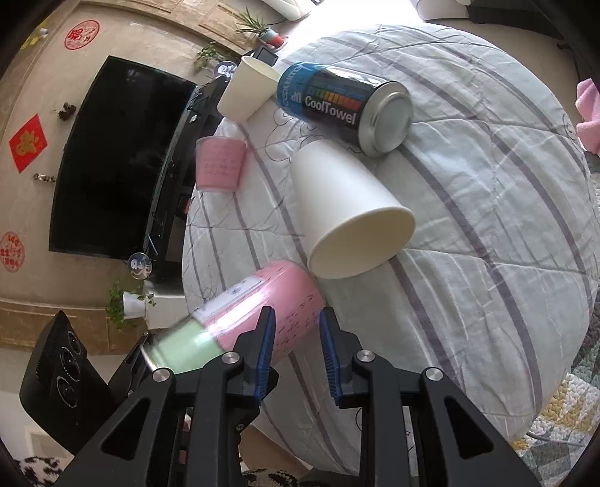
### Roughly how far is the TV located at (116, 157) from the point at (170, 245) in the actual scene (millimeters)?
804

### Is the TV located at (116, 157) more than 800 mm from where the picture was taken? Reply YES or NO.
YES

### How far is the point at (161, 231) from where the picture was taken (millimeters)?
1412

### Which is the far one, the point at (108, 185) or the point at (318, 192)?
point at (108, 185)

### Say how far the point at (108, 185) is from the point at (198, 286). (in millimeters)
1530

